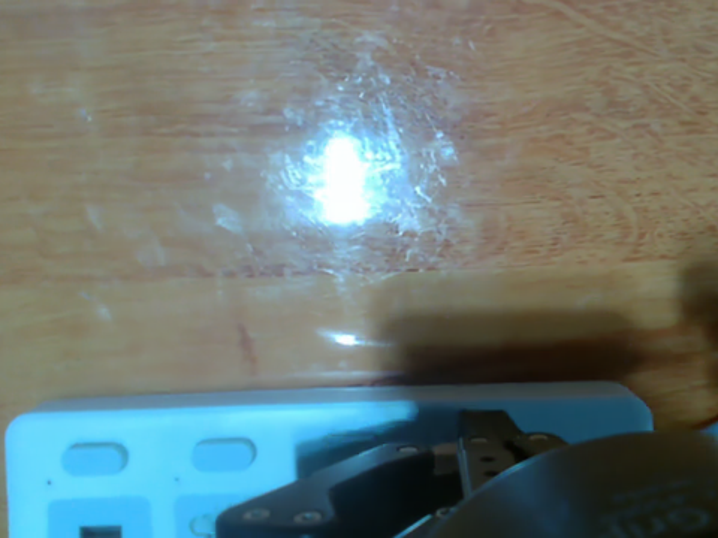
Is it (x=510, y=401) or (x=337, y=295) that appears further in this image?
(x=337, y=295)

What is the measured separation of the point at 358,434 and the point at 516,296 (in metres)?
0.08

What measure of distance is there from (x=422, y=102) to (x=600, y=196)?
7.6 centimetres

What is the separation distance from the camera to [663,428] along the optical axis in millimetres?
255

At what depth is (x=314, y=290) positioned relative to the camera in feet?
0.84

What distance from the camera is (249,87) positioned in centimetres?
25.3

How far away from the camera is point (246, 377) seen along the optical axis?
25.6 centimetres

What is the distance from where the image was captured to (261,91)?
25.3 cm

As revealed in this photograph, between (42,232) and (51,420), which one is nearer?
(51,420)

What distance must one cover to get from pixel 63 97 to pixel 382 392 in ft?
0.53

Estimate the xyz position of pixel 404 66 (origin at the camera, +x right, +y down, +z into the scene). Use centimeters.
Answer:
(1.7, -7.6, 25.3)

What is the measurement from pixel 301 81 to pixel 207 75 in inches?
1.38

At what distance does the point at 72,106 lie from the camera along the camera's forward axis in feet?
0.83

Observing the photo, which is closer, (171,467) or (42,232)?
(171,467)

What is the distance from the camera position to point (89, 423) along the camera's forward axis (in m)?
0.22

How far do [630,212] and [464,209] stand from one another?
62 mm

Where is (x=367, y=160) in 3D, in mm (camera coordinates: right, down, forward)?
(3, -41, 254)

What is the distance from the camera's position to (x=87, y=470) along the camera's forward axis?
0.22 m

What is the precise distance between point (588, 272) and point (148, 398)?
16.9 centimetres

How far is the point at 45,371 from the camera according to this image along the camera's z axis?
0.26m

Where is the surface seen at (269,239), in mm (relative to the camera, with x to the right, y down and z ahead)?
(-34, -11, 255)
